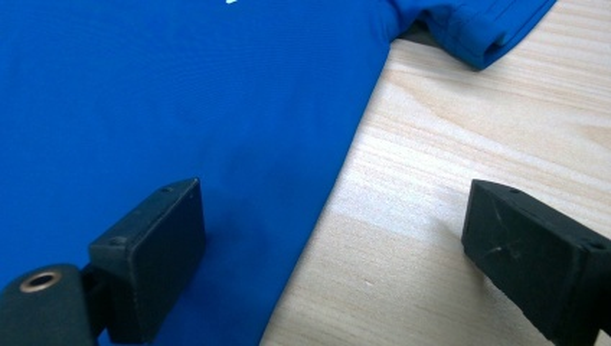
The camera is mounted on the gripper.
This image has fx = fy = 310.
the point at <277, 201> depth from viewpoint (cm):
10.8
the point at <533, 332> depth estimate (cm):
8.8
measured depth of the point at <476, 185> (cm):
8.0
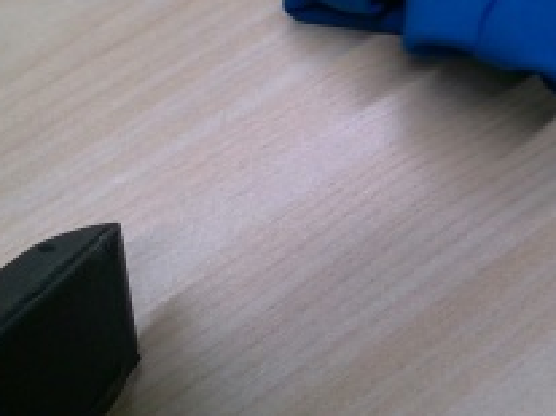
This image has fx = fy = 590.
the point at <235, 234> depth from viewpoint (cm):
11.0
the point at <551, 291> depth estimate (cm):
9.6
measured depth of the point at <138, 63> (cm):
13.2
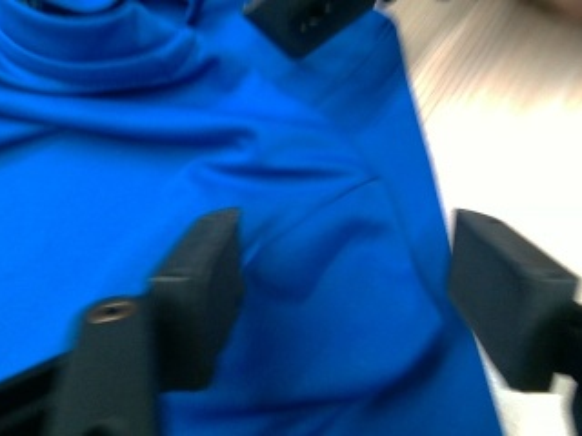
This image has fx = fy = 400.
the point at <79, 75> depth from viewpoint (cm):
13.7
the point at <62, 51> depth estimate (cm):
13.3
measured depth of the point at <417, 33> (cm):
16.3
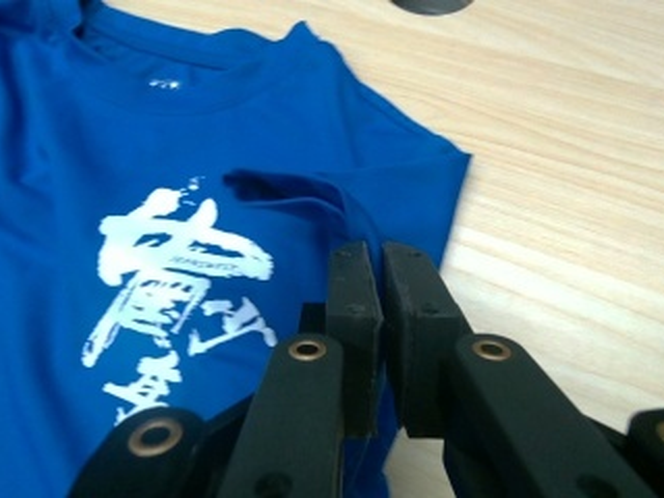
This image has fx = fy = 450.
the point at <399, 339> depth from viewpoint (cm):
8.2
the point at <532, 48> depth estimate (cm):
21.4
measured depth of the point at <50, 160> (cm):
18.9
